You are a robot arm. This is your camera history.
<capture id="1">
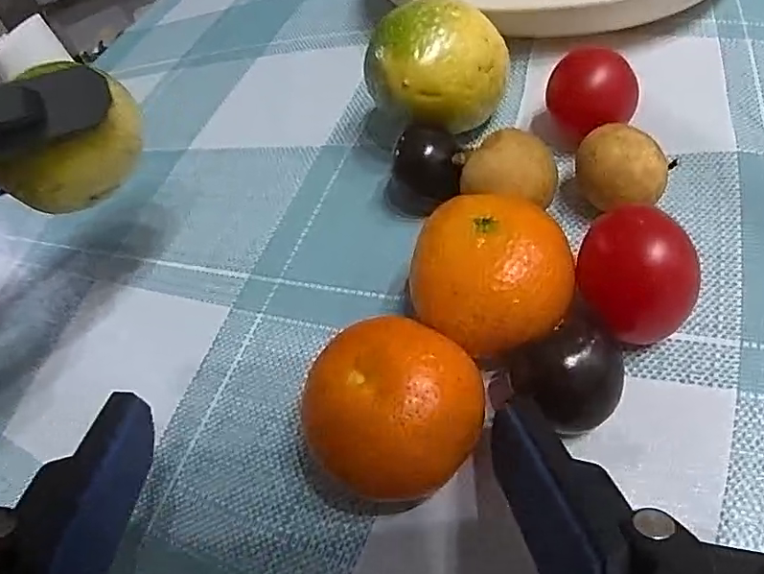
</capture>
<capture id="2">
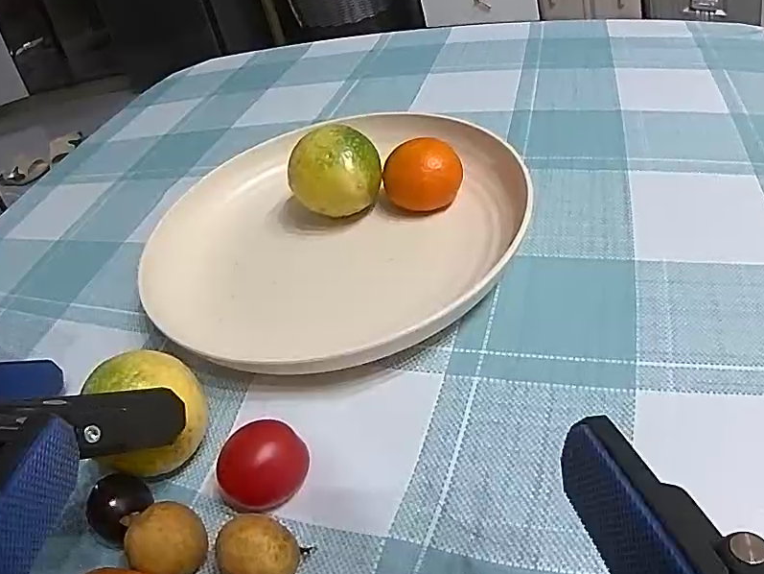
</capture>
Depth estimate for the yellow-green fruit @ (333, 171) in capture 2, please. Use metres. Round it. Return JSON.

{"answer_m": 0.29}

